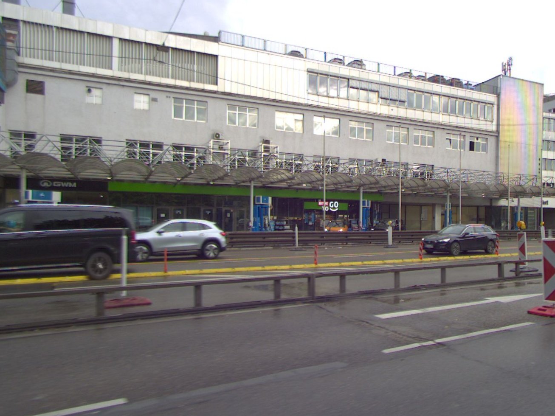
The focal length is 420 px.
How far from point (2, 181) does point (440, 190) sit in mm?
38615

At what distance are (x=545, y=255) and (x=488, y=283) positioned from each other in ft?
10.1

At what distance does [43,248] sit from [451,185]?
32.9 m

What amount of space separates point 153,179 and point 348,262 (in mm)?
25424

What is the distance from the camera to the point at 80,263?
487 inches

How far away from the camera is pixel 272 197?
133ft

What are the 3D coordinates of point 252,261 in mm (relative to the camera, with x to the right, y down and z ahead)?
(-889, 1880, 15289)

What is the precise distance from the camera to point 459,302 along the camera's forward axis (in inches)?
293

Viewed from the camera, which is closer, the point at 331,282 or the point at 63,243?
the point at 331,282

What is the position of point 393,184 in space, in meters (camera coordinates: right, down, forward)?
(10.44, -2.00, 36.79)

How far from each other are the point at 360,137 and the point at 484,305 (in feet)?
125

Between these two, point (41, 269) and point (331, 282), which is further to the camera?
point (41, 269)

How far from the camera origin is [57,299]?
11.8 meters

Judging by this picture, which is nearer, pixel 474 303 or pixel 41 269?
pixel 474 303

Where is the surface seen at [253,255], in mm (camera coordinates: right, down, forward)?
(-972, 1914, 17534)

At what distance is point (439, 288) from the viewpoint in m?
9.07

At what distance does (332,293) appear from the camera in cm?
837

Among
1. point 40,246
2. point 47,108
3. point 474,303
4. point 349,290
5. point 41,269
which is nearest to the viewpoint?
point 474,303

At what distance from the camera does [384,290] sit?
8954 mm

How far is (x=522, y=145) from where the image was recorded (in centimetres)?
5169

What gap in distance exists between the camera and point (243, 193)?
39.4m

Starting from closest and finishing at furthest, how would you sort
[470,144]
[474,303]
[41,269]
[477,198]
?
[474,303] < [41,269] < [477,198] < [470,144]

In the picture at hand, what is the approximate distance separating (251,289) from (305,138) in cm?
3372
